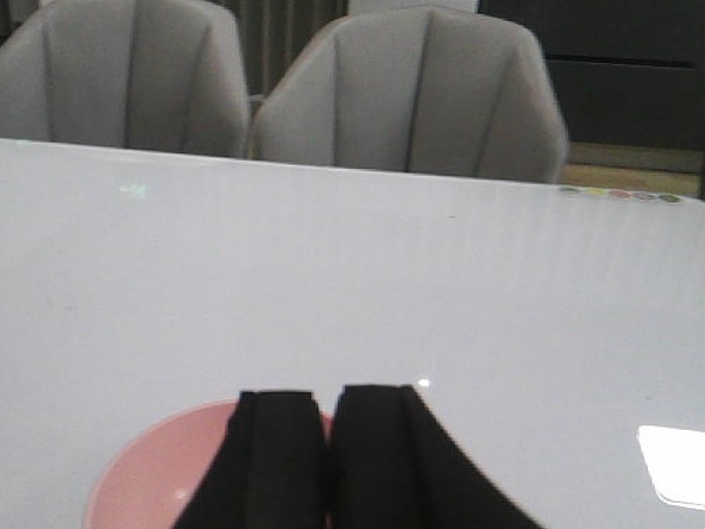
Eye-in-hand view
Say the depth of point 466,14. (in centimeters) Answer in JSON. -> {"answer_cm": 114.5}
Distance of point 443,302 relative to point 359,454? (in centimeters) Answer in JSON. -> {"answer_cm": 50.3}
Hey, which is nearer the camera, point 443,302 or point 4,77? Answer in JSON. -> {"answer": "point 443,302"}
